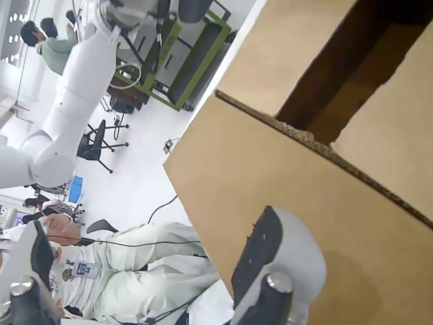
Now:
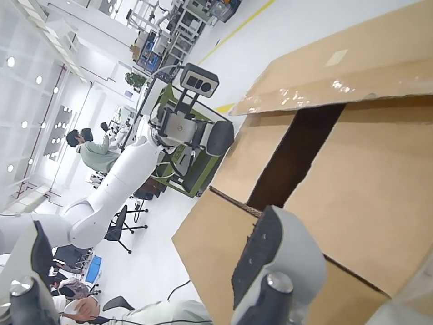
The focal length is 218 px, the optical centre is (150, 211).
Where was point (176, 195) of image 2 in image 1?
[161, 108]
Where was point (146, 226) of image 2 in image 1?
[127, 144]
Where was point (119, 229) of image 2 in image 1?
[98, 147]
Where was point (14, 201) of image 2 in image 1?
out of view
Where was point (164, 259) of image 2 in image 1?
[148, 180]
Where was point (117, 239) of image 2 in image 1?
[97, 158]
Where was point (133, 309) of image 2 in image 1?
[116, 231]
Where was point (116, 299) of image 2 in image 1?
[99, 222]
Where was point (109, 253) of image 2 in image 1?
[90, 173]
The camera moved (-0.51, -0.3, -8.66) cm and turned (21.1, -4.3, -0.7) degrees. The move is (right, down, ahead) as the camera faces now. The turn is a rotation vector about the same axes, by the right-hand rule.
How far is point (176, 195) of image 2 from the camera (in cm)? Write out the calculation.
Match in image 1: (161, 108)
Lens distortion: small
Without the rotation = (161, 108) rotated by (-21.1, 4.3, 0.7) degrees = (177, 195)
Shift in x = 177 - 176 = 1 px, too small to triangulate
Depth by eye ≈ 273.5 cm
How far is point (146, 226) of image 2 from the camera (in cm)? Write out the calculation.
Match in image 1: (127, 144)
Lens distortion: small
Without the rotation = (127, 144) rotated by (-21.1, 4.3, 0.7) degrees = (145, 226)
Shift in x = 145 - 146 = -1 px, too small to triangulate
Depth by eye ≈ 329.7 cm
